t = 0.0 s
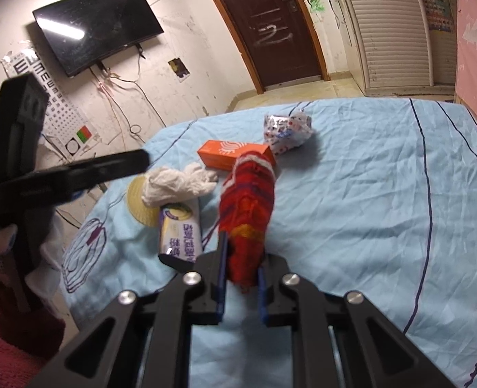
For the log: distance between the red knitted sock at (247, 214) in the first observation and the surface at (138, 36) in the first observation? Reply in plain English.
That's roughly 1611 mm.
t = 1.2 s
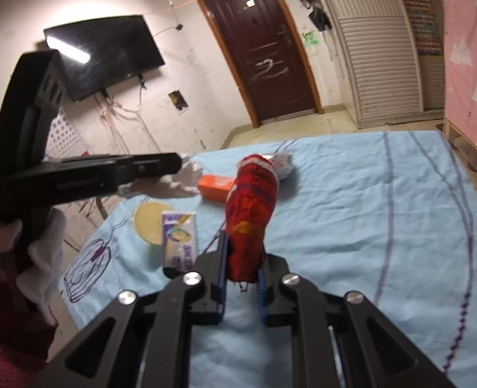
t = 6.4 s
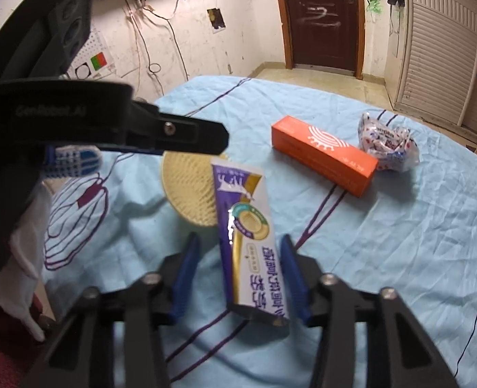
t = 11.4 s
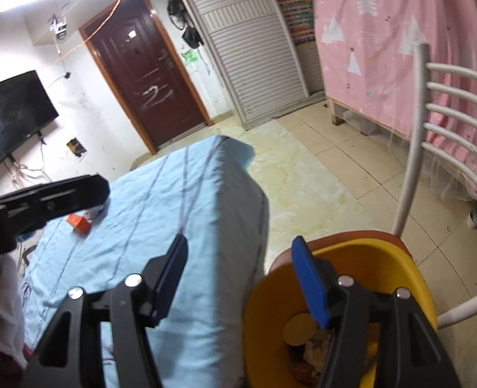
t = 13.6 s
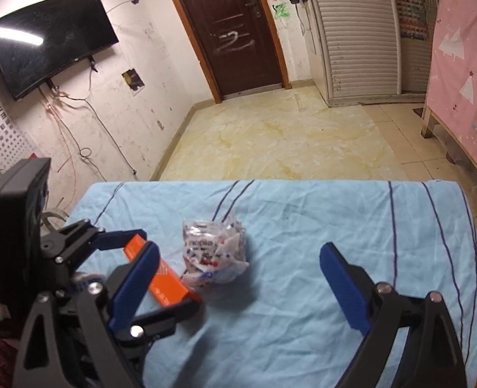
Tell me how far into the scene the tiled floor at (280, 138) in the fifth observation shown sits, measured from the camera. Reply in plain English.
Roughly 1538 mm.
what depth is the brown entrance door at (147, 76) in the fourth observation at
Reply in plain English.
I'd estimate 2033 mm.
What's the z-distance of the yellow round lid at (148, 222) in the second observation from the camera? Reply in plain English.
The camera is 241 mm from the yellow round lid at (148, 222) in the second observation.
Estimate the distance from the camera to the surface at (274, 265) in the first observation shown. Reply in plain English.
Close to 90 mm.
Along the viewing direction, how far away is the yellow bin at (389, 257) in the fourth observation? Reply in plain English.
About 207 mm.
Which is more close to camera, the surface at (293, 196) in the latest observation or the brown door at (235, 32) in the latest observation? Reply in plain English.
The surface at (293, 196) in the latest observation is nearer.
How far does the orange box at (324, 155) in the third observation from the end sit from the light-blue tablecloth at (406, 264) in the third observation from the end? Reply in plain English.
It comes to 100 mm.
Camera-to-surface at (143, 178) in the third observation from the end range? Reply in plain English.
192 mm or so.
